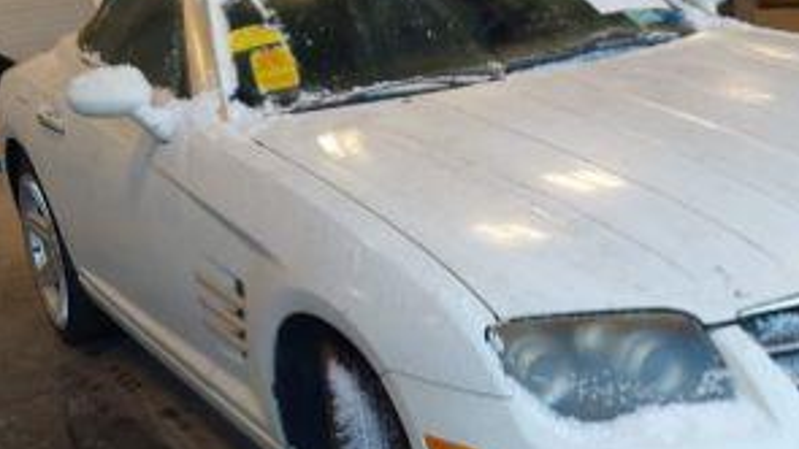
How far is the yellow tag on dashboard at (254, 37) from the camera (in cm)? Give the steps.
Edges: (228, 45), (284, 32)
Physical size: about 12.9 cm
Size in the image = sqrt((284 - 228)^2 + (45 - 32)^2) = 57 px
Focal length: about 1310 px
Depth = focal length * physical size / size in the image = 1310 * 12.9 / 57 = 296.5 cm
